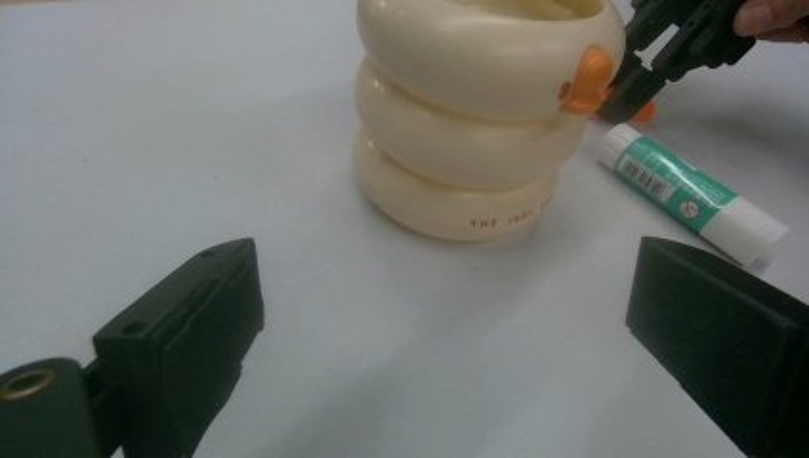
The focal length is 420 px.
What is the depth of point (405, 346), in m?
0.159
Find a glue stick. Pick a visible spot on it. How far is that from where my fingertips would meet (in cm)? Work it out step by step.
Where the fingertips would meet: pixel (440, 256), depth ≈ 11.4 cm
Glue stick: pixel (714, 212), depth ≈ 20.4 cm
Ahead = object depth - fingertip depth = 20.4 - 11.4 = 9.0 cm
Right of the fingertips ≈ 14.4 cm
Down from the fingertips ≈ -1.6 cm
Straight-line distance = sqrt(ahead^2 + right^2 + down^2) = sqrt(9.0^2 + 14.4^2 + (-1.6)^2) = 17.1 cm
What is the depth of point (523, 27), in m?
0.127
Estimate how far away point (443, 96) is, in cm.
13.9
